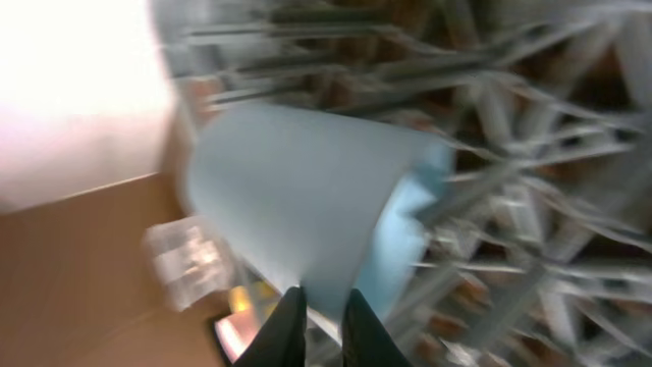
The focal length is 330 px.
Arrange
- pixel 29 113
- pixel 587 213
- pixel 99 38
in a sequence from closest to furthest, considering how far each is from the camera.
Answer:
pixel 587 213, pixel 99 38, pixel 29 113

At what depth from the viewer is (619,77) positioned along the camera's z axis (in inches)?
4.91

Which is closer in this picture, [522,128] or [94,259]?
[522,128]

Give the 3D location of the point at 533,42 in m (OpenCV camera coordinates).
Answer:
(0.090, -0.060, 0.141)

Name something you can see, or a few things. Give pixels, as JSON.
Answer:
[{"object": "cup", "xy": [305, 204]}]

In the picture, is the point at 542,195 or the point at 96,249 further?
the point at 96,249

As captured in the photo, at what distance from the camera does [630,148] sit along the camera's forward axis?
124 millimetres

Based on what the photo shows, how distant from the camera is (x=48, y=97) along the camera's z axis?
1.622 feet

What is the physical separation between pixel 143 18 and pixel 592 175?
1.630 feet

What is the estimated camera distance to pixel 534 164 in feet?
0.501

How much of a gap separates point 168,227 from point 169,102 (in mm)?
258

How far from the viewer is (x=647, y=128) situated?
0.121m

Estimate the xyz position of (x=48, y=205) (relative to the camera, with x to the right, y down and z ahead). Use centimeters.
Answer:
(-73.8, 6.2, 87.9)

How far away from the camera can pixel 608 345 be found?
0.152 meters

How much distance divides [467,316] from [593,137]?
135 mm

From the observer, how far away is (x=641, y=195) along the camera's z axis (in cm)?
12.7

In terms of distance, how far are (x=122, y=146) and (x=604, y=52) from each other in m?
0.857

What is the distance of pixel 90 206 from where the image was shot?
939mm
